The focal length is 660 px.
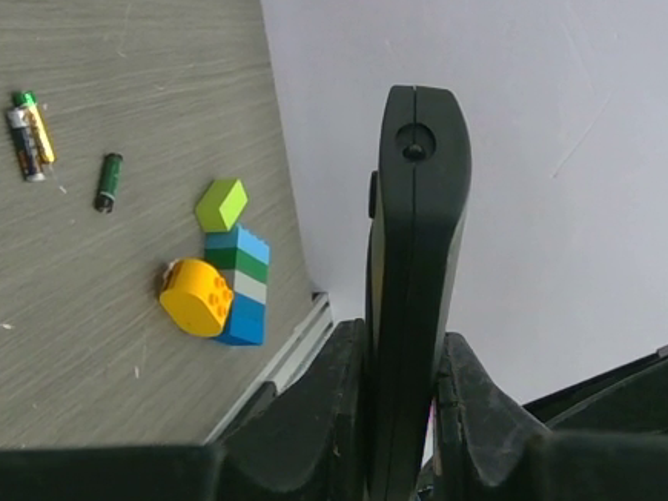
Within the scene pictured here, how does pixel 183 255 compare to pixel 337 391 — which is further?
pixel 183 255

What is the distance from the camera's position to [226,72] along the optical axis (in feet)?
2.185

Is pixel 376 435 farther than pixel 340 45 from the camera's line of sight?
No

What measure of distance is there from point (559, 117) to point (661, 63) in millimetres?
120

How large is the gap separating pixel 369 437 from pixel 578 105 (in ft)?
2.266

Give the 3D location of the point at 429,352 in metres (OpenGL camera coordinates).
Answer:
(0.015, -0.015, -0.100)

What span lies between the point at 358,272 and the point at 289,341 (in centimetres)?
14.1

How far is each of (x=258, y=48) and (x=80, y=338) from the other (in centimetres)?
41.3

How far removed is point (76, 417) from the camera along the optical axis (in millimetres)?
442

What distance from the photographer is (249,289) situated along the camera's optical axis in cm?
61.0

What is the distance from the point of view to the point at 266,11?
0.773m

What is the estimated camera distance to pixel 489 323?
0.829 metres

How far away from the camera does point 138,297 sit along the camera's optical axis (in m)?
0.513

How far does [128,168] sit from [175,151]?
6.7cm

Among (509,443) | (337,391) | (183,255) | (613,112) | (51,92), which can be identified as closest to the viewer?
(509,443)

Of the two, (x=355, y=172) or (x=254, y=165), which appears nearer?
(x=254, y=165)

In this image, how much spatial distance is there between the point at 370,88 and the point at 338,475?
733 mm

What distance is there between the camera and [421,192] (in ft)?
0.293

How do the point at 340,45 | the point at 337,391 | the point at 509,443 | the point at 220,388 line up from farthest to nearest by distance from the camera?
the point at 340,45 → the point at 220,388 → the point at 337,391 → the point at 509,443

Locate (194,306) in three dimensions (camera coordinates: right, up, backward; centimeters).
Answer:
(-10.7, -4.4, -53.3)

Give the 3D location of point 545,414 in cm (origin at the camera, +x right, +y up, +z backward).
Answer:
(7.2, -5.6, -21.8)

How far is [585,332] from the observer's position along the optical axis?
79.9 cm

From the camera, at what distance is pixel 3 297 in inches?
15.56
